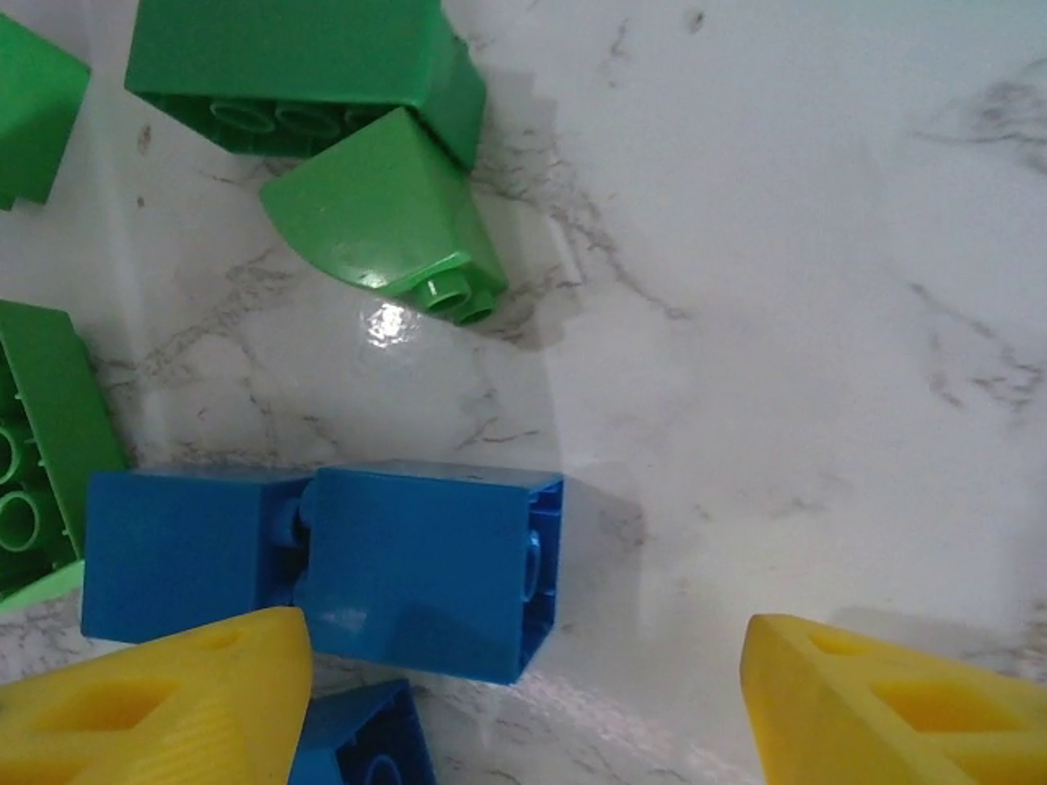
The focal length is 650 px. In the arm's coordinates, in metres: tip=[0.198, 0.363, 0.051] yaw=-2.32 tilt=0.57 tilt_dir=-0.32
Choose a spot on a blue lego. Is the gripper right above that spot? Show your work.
Blue lego: pixel (416, 565)
Where the gripper would land: (555, 615)
Offset right in the picture: about -0.020 m
Offset up in the picture: about 0.010 m
Picture right, in the arm's axes = (cos(yaw), sin(yaw)) = (cos(-2.32), sin(-2.32)) = (-0.681, -0.732)
Picture up, in the arm's axes = (-sin(yaw), cos(yaw)) = (0.732, -0.681)
Move = offset right * picture right + offset up * picture up = -0.020 * (-0.681, -0.732) + 0.010 * (0.732, -0.681) = (0.021, 0.008) m
Target = tip + move = (0.198, 0.363) + (0.021, 0.008) = (0.219, 0.371) m
Distance to move = sqrt(0.021^2 + 0.008^2) = 0.022 m
Lined up (within 0.02 m)? 0.022 >= 0.02, so no
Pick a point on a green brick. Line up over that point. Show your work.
Green brick: pixel (56, 429)
Where the gripper would land: (555, 615)
Offset right in the picture: about -0.113 m
Offset up in the picture: about 0.033 m
Picture right, in the arm's axes = (cos(yaw), sin(yaw)) = (cos(-2.32), sin(-2.32)) = (-0.681, -0.732)
Picture up, in the arm's axes = (-sin(yaw), cos(yaw)) = (0.732, -0.681)
Move = offset right * picture right + offset up * picture up = -0.113 * (-0.681, -0.732) + 0.033 * (0.732, -0.681) = (0.101, 0.060) m
Target = tip + move = (0.198, 0.363) + (0.101, 0.060) = (0.299, 0.423) m
Distance to move = sqrt(0.101^2 + 0.060^2) = 0.117 m
Lined up before moving (within 0.02 m)? 0.117 >= 0.02, so no
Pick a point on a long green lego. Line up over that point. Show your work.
Long green lego: pixel (274, 77)
Where the gripper would land: (555, 615)
Offset right in the picture: about -0.049 m
Offset up in the picture: about 0.097 m
Picture right, in the arm's axes = (cos(yaw), sin(yaw)) = (cos(-2.32), sin(-2.32)) = (-0.681, -0.732)
Picture up, in the arm's axes = (-sin(yaw), cos(yaw)) = (0.732, -0.681)
Move = offset right * picture right + offset up * picture up = -0.049 * (-0.681, -0.732) + 0.097 * (0.732, -0.681) = (0.104, -0.030) m
Target = tip + move = (0.198, 0.363) + (0.104, -0.030) = (0.302, 0.333) m
Distance to move = sqrt(0.104^2 + (-0.030)^2) = 0.108 m
Lined up before moving (within 0.02 m)? 0.108 >= 0.02, so no
